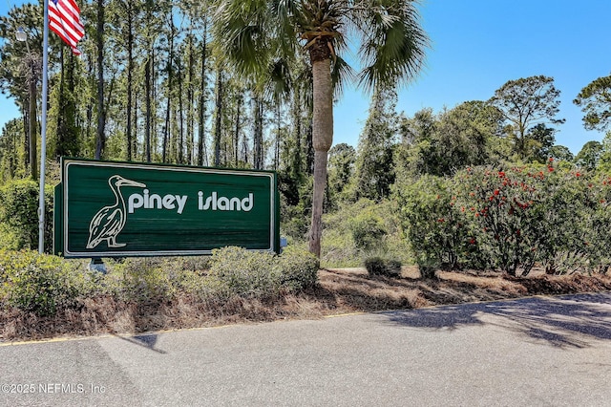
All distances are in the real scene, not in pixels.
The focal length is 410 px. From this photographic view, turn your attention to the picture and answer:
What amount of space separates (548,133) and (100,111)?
39.2 metres

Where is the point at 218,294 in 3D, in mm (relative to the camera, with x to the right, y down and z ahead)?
(-1231, 1285, 5848)

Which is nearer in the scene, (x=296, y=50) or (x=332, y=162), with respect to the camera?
(x=296, y=50)

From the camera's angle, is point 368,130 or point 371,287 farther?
point 368,130

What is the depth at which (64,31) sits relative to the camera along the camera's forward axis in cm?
806

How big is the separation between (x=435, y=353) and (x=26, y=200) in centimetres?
978

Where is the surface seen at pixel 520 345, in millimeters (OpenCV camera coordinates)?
(2384, 1570, 4594)

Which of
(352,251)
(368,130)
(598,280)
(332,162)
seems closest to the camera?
(598,280)

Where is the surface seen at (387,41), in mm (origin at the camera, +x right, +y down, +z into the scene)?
(1634, -3239, 8305)

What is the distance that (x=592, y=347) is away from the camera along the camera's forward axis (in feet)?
15.0

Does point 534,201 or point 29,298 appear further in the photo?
point 534,201

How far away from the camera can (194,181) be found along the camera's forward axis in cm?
746

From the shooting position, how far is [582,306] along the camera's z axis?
6.70 meters

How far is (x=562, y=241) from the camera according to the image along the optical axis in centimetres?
823

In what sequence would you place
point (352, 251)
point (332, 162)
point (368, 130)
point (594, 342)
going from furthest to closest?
point (332, 162), point (368, 130), point (352, 251), point (594, 342)

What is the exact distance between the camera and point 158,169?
7.20 meters

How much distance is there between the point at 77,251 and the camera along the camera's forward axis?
21.4 ft

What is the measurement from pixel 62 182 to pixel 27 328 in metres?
2.59

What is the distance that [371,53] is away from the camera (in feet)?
29.6

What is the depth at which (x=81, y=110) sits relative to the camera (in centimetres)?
3756

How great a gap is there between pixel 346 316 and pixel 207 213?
3239 millimetres

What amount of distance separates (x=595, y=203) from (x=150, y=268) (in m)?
8.84

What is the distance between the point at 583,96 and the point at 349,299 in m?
31.0
